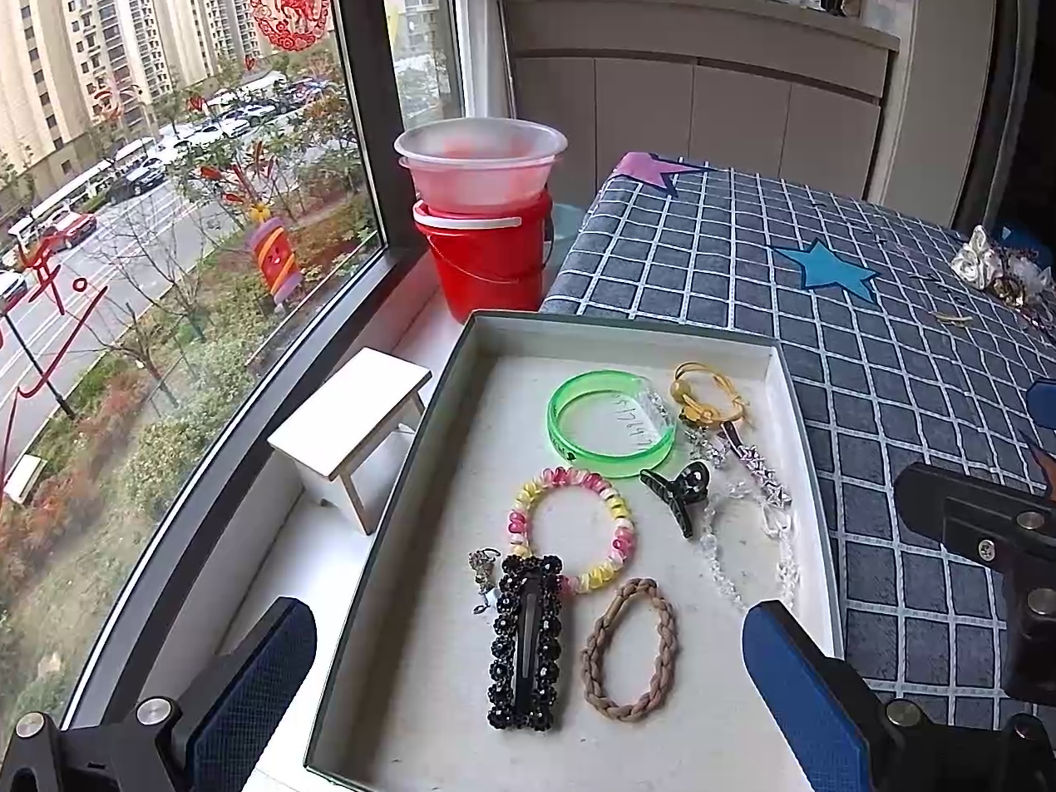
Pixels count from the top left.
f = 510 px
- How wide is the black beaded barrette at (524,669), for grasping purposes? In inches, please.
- 1 in
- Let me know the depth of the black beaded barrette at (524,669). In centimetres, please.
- 20 cm
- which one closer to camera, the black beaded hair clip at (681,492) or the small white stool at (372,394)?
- The black beaded hair clip
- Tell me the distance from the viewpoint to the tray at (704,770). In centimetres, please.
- 18 cm
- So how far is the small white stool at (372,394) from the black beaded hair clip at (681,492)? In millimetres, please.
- 731 mm
